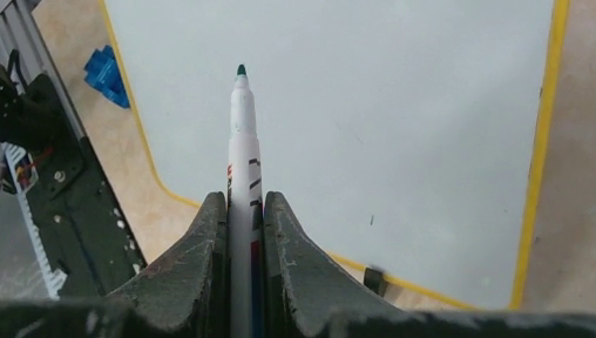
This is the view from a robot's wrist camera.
The board at (378, 24) is how far from the white marker at (243, 143)? Use cm.
16.9 centimeters
Tell me the distance from the viewpoint to the white marker at (243, 143). Use cm.
14.9 centimeters
Estimate how far from the lens the board at (378, 24) is. Use cm.
28.7 centimeters
How far does the camera sit from point (374, 271)? Use cm.
40.2 centimeters
Which is farther out, point (198, 76) or point (415, 122)?
point (198, 76)
which is nearer, point (379, 114) or point (174, 67)
point (379, 114)
What's the distance from my viewpoint to point (577, 271)? Use cm.
37.5 centimeters
